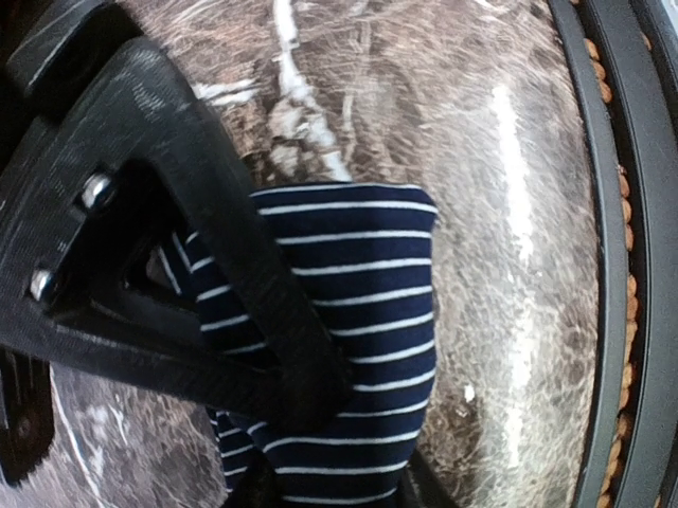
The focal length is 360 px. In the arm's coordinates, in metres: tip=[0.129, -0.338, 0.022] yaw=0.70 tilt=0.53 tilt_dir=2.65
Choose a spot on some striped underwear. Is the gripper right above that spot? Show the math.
Striped underwear: pixel (354, 240)
Going straight down, the gripper lands at: (347, 430)
Gap right in the picture ≈ 0.010 m
Gap up in the picture ≈ 0.055 m
Picture right, in the arm's axes = (cos(yaw), sin(yaw)) = (cos(0.70), sin(0.70)) = (0.765, 0.644)
Picture up, in the arm's axes = (-sin(yaw), cos(yaw)) = (-0.644, 0.765)
Move = gap right × picture right + gap up × picture up = 0.010 × (0.765, 0.644) + 0.055 × (-0.644, 0.765) = (-0.028, 0.049) m
Target = tip + move = (0.129, -0.338) + (-0.028, 0.049) = (0.101, -0.289) m
Length of the move = √((-0.028)² + 0.049²) = 0.056 m
Lined up (within 0.02 m)? 0.056 ≥ 0.02, so no
